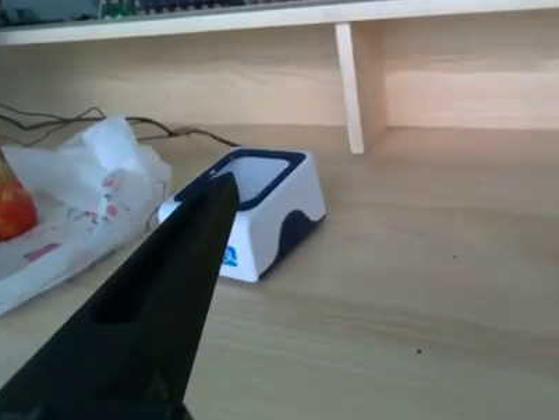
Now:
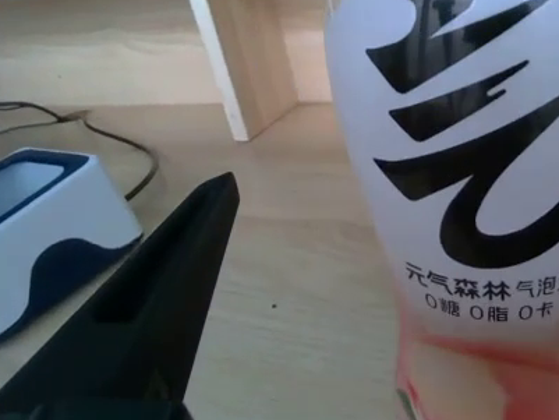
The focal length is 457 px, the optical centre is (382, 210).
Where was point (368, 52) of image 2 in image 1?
out of view
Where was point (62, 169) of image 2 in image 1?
[287, 162]
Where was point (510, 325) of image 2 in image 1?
out of view
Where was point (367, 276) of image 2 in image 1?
[513, 239]
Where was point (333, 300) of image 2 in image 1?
[496, 252]
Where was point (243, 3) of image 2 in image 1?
[367, 48]
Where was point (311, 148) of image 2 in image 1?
[423, 160]
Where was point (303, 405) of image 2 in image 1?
[507, 304]
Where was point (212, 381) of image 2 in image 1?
[437, 294]
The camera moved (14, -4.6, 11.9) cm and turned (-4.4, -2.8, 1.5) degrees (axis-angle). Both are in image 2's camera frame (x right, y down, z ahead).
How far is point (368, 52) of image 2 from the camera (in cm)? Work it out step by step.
Match in image 1: out of view, so can't triangulate
Estimated depth: about 7.5 cm
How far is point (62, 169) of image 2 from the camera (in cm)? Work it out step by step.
Match in image 1: (287, 162)
Lens distortion: small
With the camera's turn undone = (287, 162) rotated by (4.4, 2.8, -1.5) degrees = (308, 129)
Shift in x = 308 - 62 = 246 px
Pixels from centre = 308 - 382 = -74 px
Depth = (focal length * move right - pixels from centre * move ahead) / shift = (457 * 14 - (-74) * 11.9) / 246 = (6398 - (-880.6)) / 246 = 7278.6 / 246 = 29.6 cm
